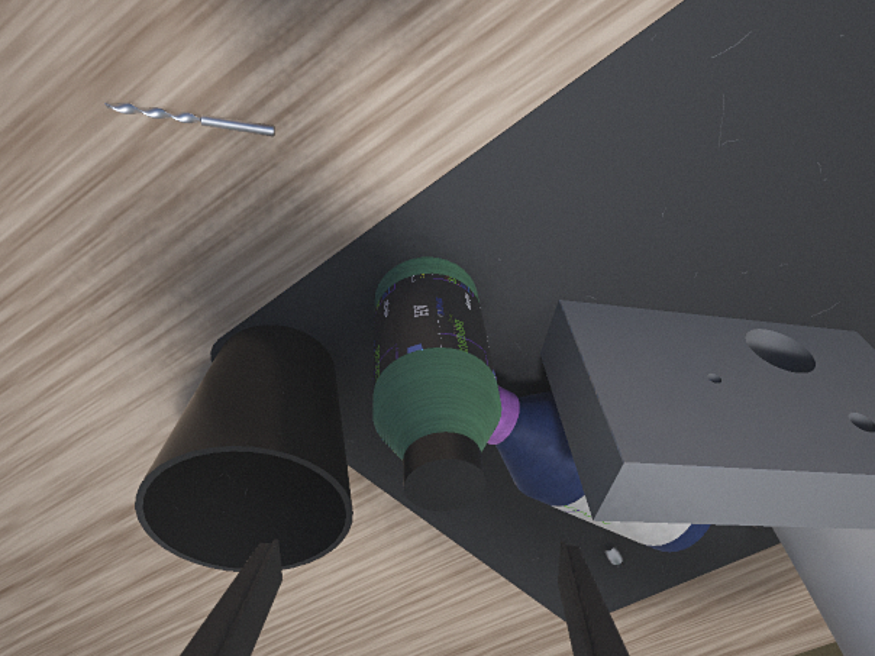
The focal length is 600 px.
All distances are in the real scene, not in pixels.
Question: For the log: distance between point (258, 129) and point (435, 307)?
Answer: 101 mm

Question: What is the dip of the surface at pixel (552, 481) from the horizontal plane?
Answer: 31 degrees

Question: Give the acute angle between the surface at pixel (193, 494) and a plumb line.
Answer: 8 degrees

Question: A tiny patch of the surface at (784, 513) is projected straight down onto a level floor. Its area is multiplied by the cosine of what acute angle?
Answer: 0 degrees

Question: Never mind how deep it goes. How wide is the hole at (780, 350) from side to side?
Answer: 37 mm

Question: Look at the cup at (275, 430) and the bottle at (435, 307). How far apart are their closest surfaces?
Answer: 23 mm

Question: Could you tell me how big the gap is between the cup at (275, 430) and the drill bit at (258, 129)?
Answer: 97 mm

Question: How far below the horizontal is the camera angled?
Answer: 53 degrees

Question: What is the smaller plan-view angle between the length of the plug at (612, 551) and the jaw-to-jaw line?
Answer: 63 degrees

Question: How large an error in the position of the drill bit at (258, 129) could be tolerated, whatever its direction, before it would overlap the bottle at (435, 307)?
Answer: 79 mm

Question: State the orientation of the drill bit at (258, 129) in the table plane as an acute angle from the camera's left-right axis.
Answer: 10 degrees

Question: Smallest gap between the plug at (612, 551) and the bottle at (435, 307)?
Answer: 244 mm

